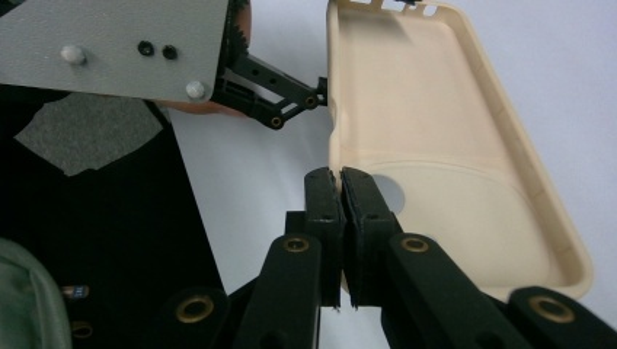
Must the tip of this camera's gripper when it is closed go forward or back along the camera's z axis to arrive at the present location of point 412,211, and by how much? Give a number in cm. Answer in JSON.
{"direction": "forward", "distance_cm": 2.3}

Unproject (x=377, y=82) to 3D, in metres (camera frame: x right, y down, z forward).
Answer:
(0.041, -0.053, 0.183)

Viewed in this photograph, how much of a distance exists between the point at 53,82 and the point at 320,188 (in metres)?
0.101

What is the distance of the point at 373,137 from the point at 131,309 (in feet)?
0.763

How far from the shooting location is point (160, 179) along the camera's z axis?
1.021 feet

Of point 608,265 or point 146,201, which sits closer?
point 608,265

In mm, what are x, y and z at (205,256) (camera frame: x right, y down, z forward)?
(-89, 73, 277)

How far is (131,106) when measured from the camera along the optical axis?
3.249 feet

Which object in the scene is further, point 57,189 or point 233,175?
point 57,189

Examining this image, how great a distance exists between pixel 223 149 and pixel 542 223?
0.202 metres

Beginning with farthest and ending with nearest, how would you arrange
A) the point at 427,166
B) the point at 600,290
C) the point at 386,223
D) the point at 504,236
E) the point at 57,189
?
the point at 57,189, the point at 600,290, the point at 427,166, the point at 504,236, the point at 386,223

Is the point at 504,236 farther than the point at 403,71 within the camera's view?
No

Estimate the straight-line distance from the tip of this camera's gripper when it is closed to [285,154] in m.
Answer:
0.131

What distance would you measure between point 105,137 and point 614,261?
44.42 inches

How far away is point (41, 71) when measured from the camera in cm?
10.7

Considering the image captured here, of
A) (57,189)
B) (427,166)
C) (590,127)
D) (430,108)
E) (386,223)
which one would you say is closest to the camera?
(386,223)

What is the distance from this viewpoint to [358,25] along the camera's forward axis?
0.205 m

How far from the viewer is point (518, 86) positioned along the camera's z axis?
0.245 metres

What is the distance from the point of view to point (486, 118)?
0.590ft

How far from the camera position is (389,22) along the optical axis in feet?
0.695

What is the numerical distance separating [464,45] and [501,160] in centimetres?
8.7

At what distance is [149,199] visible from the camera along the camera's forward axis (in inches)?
11.80

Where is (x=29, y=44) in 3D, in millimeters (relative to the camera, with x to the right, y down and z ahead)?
(-90, -42, 102)

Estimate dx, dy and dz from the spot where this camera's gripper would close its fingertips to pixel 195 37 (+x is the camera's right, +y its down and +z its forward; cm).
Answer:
(-4.9, -5.6, 0.0)

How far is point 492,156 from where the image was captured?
0.546 ft

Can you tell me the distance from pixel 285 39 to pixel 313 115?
75 millimetres

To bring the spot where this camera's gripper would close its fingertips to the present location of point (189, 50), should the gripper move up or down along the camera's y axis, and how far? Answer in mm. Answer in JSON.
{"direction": "up", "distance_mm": 52}
